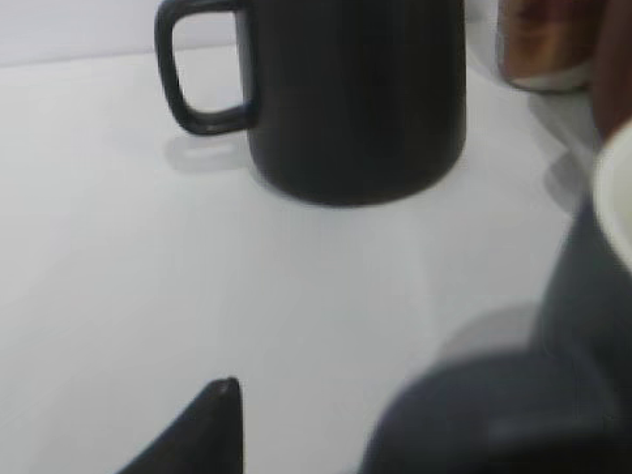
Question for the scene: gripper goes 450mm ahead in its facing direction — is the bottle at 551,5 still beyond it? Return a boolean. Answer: false
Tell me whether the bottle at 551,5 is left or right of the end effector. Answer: right
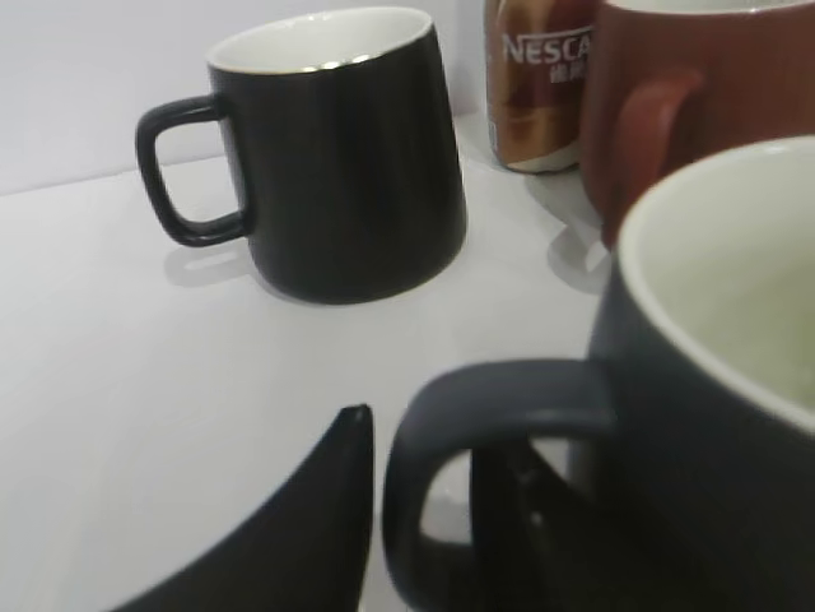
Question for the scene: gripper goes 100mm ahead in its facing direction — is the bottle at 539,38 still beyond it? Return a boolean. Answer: true
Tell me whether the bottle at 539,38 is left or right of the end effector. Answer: right
